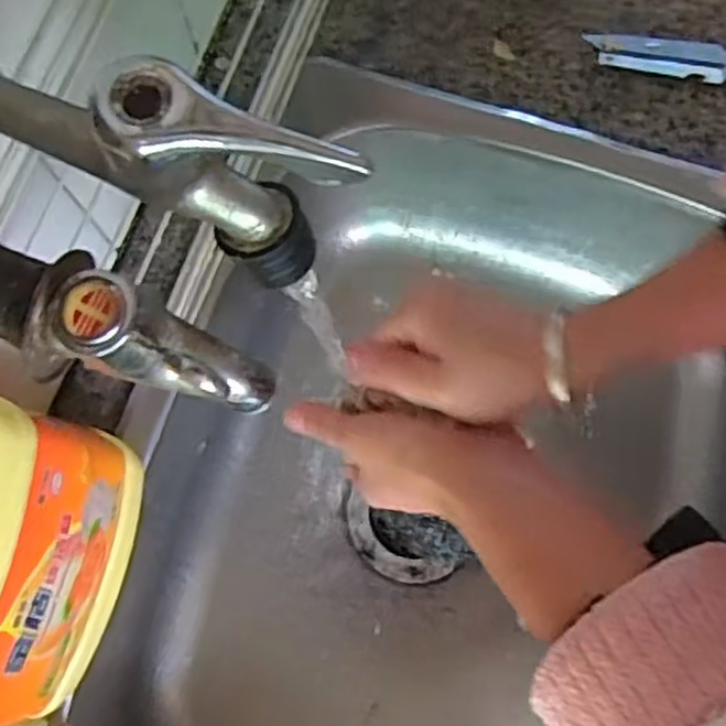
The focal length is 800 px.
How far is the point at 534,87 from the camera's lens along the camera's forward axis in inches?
21.73

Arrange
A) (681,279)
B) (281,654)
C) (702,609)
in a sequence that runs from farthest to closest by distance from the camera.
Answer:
(281,654)
(681,279)
(702,609)

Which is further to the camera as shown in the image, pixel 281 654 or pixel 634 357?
pixel 281 654

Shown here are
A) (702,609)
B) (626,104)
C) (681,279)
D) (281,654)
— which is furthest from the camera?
(281,654)

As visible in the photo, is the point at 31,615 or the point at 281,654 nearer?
the point at 31,615

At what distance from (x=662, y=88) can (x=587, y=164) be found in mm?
76

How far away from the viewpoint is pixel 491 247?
66.2 cm

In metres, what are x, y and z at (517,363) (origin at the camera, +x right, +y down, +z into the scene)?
(0.071, -0.001, 0.376)

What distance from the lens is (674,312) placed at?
0.360 meters

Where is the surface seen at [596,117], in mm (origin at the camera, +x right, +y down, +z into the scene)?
(160, -169, 548)

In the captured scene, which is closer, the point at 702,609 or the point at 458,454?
the point at 702,609

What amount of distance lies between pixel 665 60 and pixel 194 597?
0.523 m

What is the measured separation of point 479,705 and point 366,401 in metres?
0.321

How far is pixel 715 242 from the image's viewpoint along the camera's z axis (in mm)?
361

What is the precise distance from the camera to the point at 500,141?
545mm

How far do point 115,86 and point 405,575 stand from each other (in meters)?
0.523

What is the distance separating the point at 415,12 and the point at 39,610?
453 millimetres

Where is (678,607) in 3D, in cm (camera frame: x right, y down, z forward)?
(10.9, 8.4, 29.4)

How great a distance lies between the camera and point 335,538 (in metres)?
0.656

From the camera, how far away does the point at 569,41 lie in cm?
55.8

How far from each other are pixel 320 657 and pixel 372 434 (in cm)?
29.7

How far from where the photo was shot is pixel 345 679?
63.3 centimetres

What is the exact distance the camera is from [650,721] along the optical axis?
0.913ft
